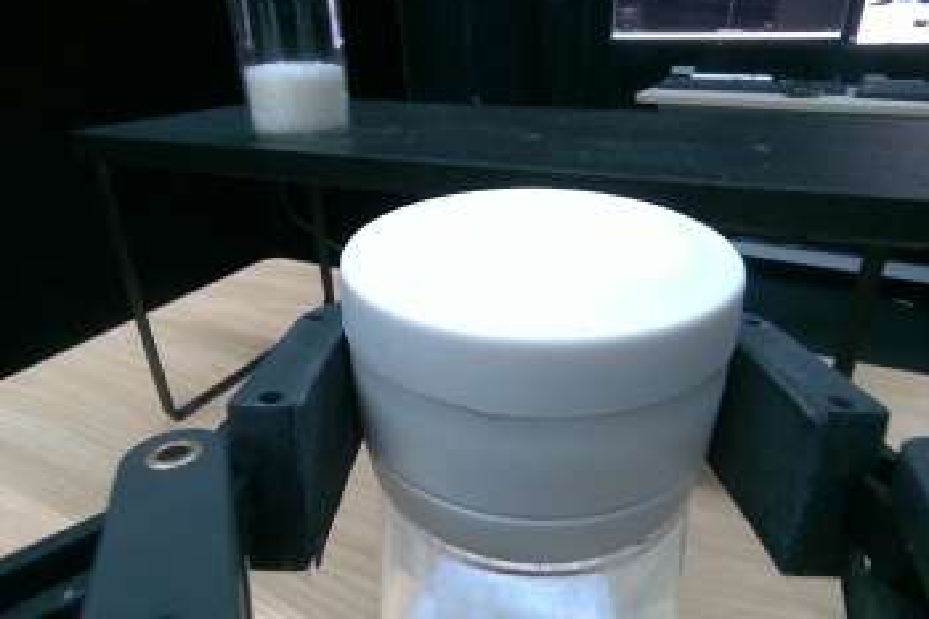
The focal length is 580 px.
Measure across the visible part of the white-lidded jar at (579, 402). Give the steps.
True span ≈ 4.8 cm
Edge pixels: (362, 402), (717, 402)
Apparent span = 717 - 362 = 355 px
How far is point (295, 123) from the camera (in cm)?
31.0
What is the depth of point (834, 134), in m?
0.293
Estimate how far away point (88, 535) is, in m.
0.063
